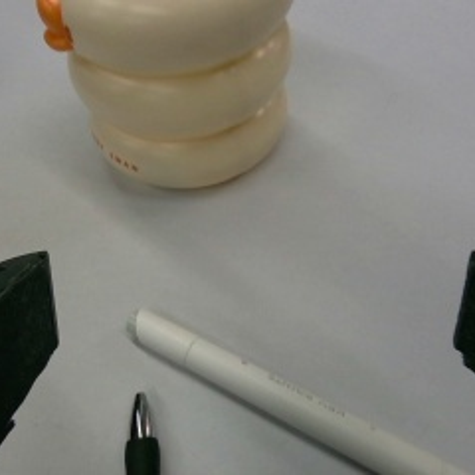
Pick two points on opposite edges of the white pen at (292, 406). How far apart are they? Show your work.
Real span ≈ 1.3 cm
Edge pixels: (283, 424), (301, 391)
Span in pixels = √((301 − 283)² + (424 − 391)²) = 38 px
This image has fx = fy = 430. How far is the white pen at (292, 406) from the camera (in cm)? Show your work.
Distance from the camera = focal length × real span ÷ span in pixels = 430 × 1.3 ÷ 38 = 14.7 cm
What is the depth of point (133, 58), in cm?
15.1
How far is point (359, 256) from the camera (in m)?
0.190
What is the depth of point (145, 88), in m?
0.163
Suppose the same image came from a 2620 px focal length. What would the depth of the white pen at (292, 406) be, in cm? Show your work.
Distance from the camera = focal length × real span ÷ span in pixels = 2620 × 1.3 ÷ 38 = 89.6 cm
